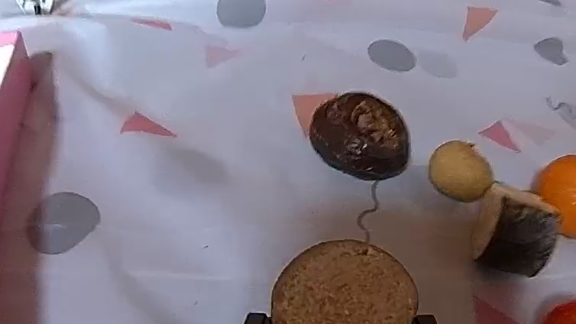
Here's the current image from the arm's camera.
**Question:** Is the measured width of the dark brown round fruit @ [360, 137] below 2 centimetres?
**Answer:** no

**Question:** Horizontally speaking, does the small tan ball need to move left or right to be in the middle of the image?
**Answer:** left

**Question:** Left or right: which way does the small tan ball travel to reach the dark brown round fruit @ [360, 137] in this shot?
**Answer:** left

